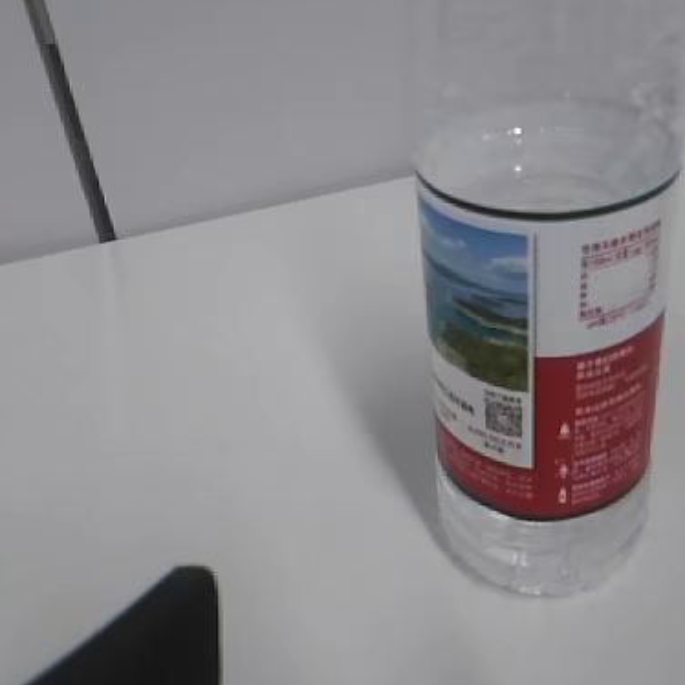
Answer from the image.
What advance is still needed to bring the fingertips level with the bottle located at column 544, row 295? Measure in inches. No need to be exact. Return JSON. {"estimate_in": 3}
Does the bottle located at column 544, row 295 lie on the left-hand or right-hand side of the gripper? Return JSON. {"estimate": "right"}
